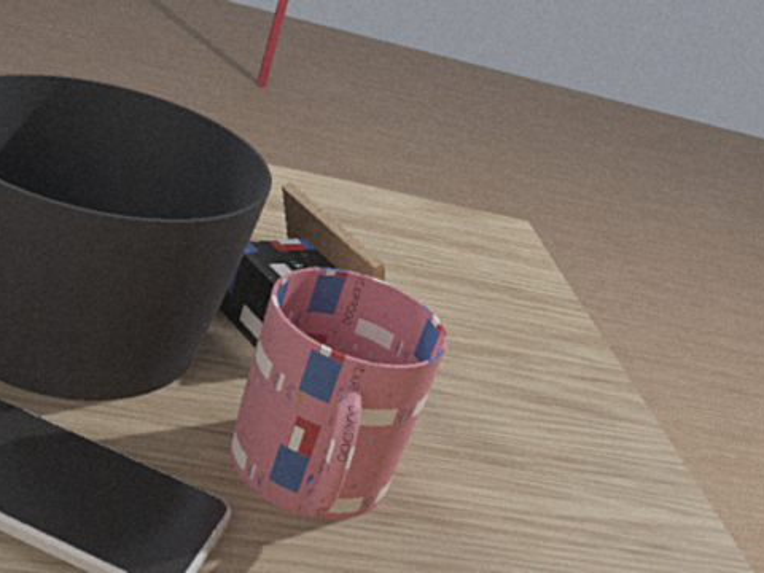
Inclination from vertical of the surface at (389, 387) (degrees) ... 0
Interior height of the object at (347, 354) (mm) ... 82
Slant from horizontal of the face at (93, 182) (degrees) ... 82
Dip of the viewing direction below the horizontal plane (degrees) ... 25
